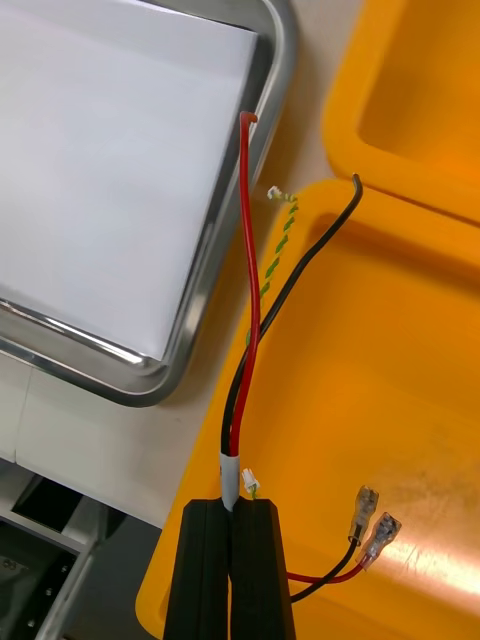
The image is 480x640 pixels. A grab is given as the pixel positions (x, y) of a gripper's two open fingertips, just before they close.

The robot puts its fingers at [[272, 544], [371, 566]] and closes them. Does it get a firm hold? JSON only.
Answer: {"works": true}

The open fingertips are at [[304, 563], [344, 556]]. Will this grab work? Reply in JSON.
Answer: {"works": false, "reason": "finger_hits_object"}

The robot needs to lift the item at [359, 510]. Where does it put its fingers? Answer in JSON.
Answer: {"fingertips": [[281, 569], [369, 550]]}

